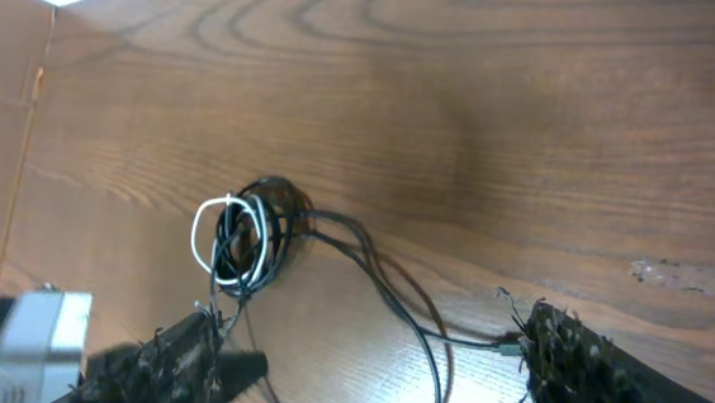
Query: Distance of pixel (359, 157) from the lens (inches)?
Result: 15.2
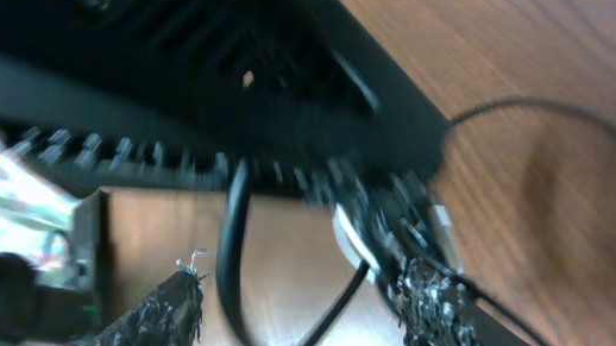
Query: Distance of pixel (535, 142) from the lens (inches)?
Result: 12.7
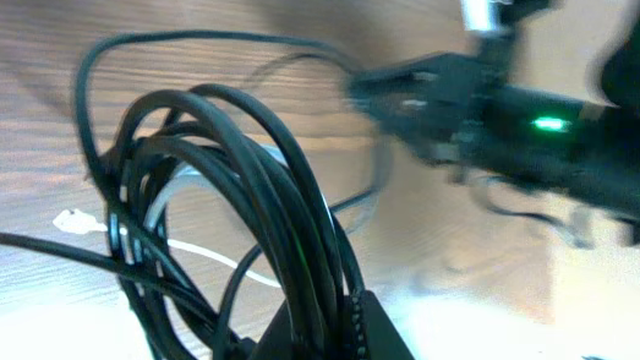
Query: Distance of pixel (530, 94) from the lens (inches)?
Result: 8.6
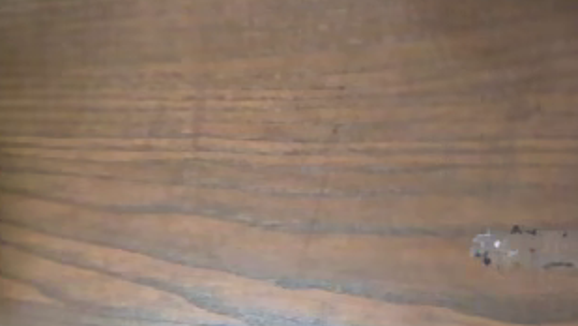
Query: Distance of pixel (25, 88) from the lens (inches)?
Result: 12.7
